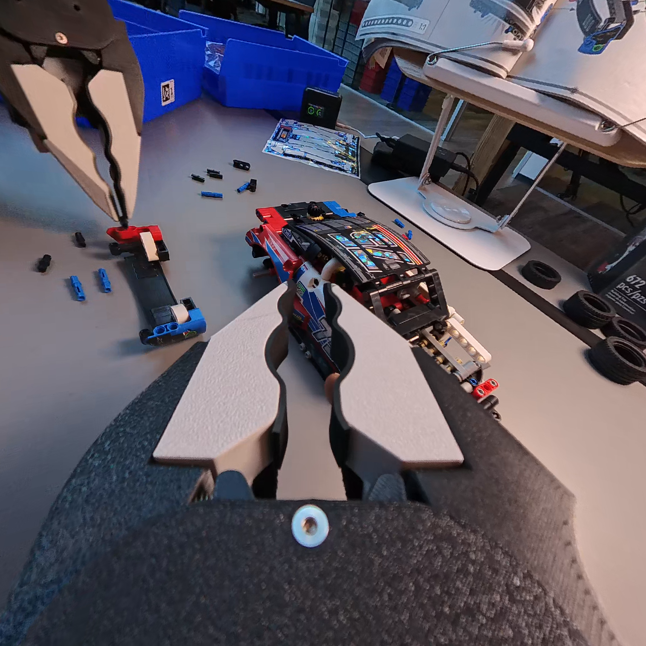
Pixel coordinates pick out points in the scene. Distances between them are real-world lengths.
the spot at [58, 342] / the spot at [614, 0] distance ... 0.52 m
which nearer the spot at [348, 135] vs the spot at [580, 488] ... the spot at [580, 488]
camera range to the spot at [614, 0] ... 0.27 m
